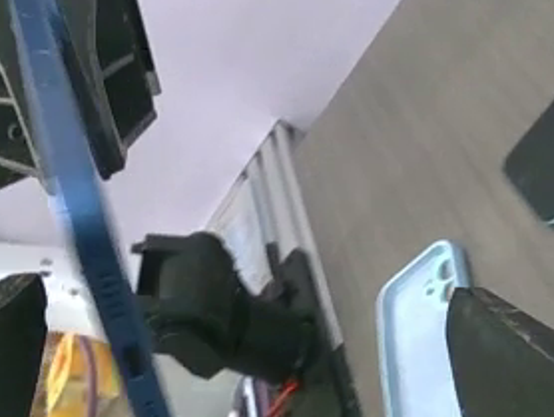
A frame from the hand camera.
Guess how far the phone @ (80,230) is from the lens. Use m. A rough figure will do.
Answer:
0.12 m or so.
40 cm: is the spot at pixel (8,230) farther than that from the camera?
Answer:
Yep
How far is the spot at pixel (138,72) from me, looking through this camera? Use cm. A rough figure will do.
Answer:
About 28 cm from the camera.
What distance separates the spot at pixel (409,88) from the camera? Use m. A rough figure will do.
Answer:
Looks like 0.64 m.
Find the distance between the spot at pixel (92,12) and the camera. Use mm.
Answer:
Approximately 237 mm.
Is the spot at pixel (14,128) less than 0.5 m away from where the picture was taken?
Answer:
Yep
